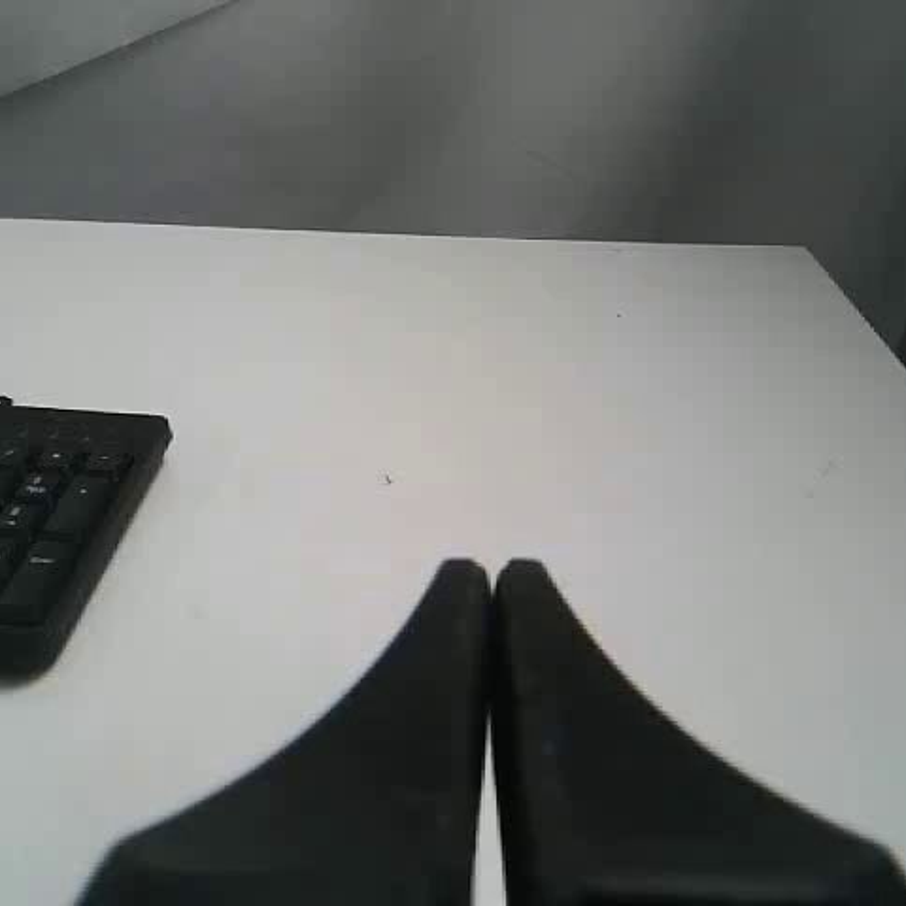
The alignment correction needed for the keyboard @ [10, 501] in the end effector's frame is 0.175 meters to the left and 0.079 meters down.
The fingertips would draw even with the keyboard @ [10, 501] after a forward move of 0.219 meters.
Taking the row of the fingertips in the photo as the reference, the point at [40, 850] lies below it.
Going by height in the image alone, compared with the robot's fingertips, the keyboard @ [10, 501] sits higher.
